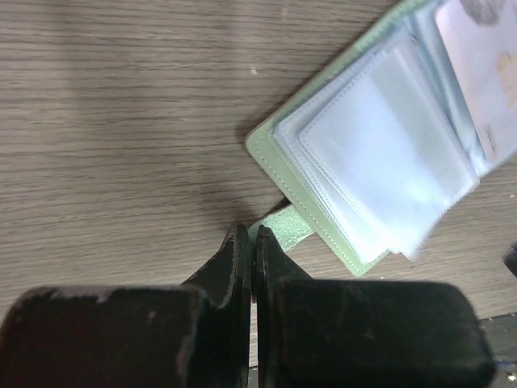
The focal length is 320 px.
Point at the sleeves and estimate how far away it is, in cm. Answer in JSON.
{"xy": [380, 153], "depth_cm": 14.0}
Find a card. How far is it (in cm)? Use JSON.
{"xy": [485, 65], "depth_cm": 13.6}
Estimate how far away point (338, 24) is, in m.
0.123
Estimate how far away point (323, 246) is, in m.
0.169
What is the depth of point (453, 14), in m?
0.125
